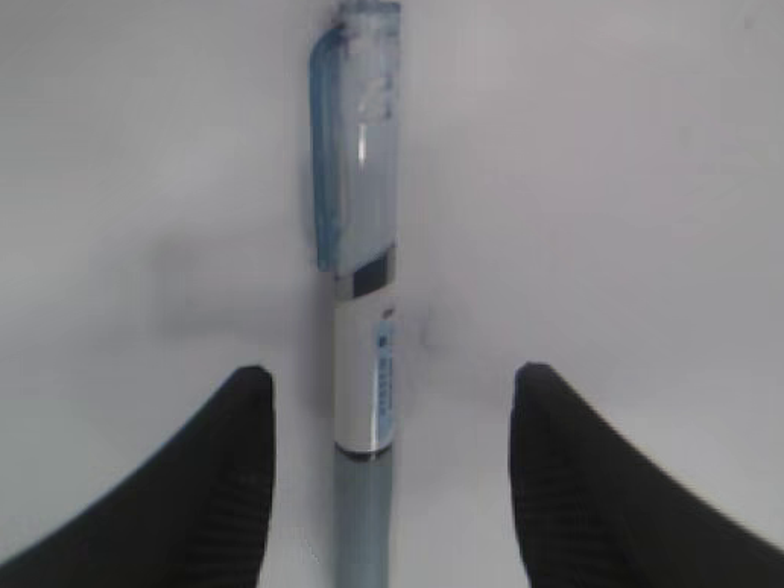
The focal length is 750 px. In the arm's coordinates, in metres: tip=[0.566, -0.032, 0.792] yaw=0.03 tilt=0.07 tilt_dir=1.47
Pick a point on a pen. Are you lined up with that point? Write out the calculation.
Pen: pixel (354, 64)
Spot straight below the gripper: (392, 360)
Gap right in the image ≈ -0.006 m
Gap up in the image ≈ 0.054 m
Image right, in the arm's axes = (cos(yaw), sin(yaw)) = (cos(0.03), sin(0.03)) = (1.000, 0.030)
Image up, in the arm's axes = (-sin(yaw), cos(yaw)) = (-0.030, 1.000)
Move = gap right × image right + gap up × image up = -0.006 × (1.000, 0.030) + 0.054 × (-0.030, 1.000) = (-0.008, 0.054) m
Target = tip + move = (0.566, -0.032) + (-0.008, 0.054) = (0.558, 0.022) m
Distance to move = √((-0.008)² + 0.054²) = 0.055 m
Lined up (within 0.02 m)? 0.055 ≥ 0.02, so no
